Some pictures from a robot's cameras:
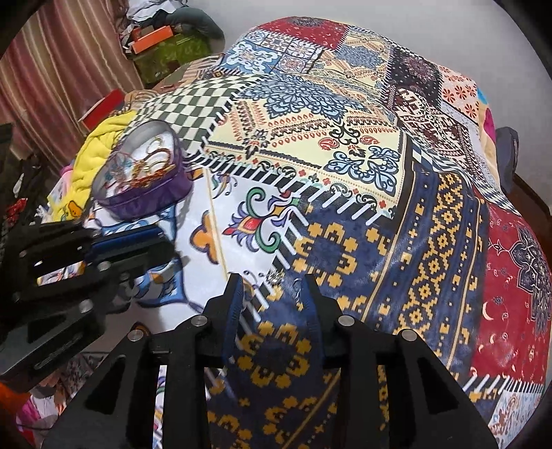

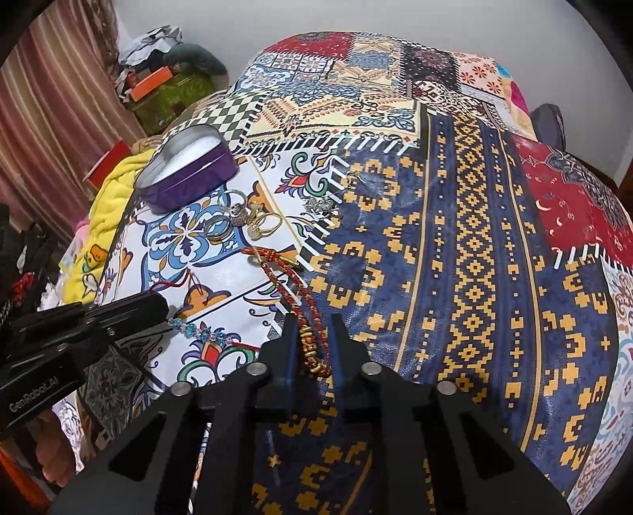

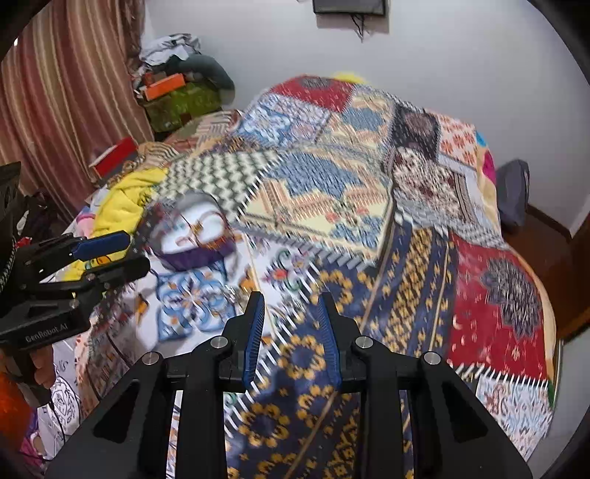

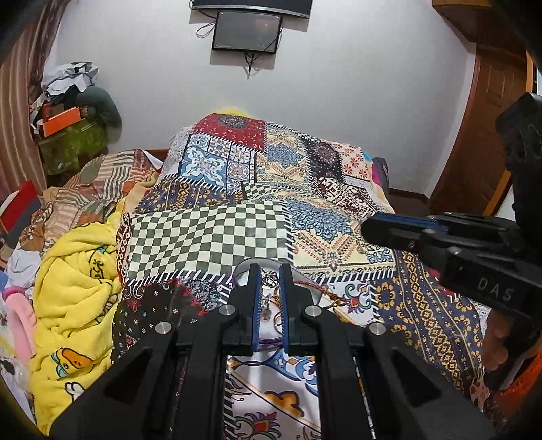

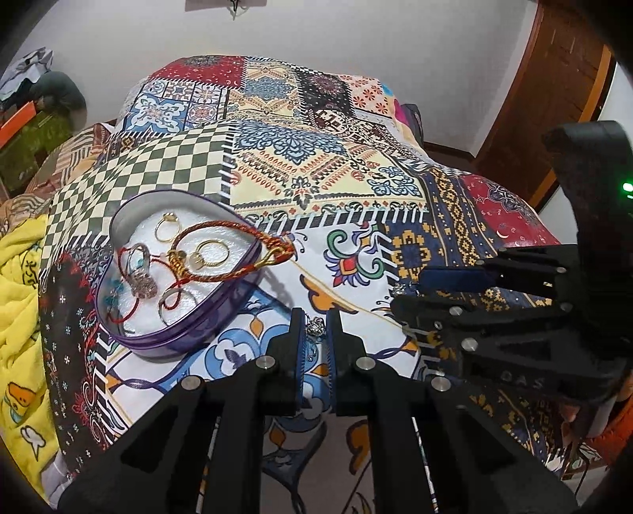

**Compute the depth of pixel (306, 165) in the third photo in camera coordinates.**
30.7 centimeters.

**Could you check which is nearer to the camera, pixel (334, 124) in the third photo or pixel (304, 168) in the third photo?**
Pixel (304, 168) in the third photo.

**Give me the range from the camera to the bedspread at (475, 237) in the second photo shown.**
12.8 centimeters.

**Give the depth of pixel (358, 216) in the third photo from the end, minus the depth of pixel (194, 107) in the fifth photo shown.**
-13.9 centimeters.

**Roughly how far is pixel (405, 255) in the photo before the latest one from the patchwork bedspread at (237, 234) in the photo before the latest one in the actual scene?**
28.2 centimeters.

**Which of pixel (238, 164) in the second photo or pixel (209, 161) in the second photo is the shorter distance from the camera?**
Pixel (209, 161) in the second photo.

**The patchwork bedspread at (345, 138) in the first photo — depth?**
15.0 centimeters.

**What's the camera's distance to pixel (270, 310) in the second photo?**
12.9 centimeters.

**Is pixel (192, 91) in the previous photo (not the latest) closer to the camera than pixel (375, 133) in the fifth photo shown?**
No.

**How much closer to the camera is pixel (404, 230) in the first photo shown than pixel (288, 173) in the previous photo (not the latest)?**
48.6 centimeters.

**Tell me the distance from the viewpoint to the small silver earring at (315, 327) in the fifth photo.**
13.6 centimeters.

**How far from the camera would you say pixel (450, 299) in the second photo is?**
11.6 centimeters.

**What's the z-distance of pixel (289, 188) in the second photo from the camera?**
18.1 centimeters.

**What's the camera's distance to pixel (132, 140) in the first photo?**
17.5 centimeters.

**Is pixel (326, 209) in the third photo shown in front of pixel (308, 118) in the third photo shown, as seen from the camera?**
Yes.

